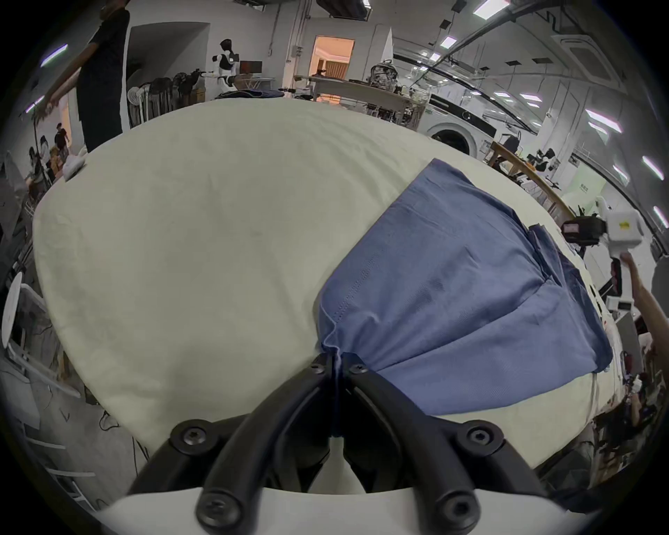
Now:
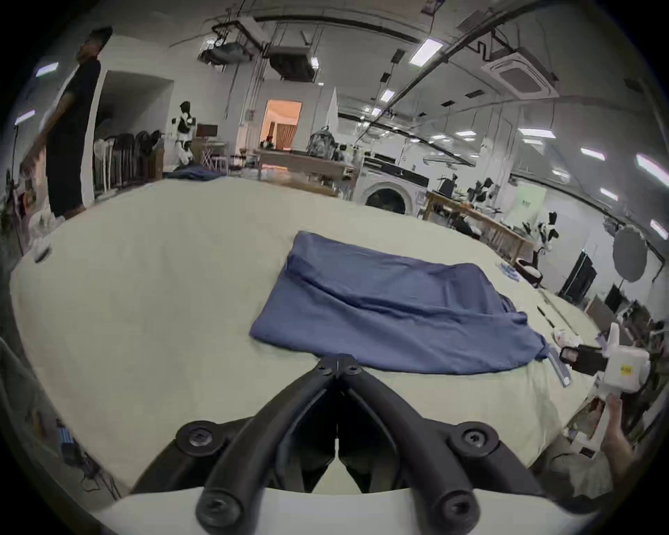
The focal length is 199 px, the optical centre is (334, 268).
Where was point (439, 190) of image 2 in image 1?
[504, 144]
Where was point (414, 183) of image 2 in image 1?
[481, 130]
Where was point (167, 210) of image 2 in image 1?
[226, 114]
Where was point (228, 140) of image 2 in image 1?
[273, 76]
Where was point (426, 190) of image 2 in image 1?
[492, 140]
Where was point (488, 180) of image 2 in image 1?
[550, 151]
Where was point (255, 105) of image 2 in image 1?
[303, 42]
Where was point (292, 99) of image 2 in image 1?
[343, 36]
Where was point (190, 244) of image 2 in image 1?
[261, 132]
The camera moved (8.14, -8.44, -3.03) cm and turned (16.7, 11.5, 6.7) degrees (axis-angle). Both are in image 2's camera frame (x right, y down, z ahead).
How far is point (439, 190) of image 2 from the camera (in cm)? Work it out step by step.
Match in image 1: (504, 144)
Lens distortion: too large to triangulate
Estimated depth ~ 198.8 cm
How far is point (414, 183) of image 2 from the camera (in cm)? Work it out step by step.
Match in image 1: (481, 130)
Lens distortion: too large to triangulate
Estimated depth ~ 145.0 cm
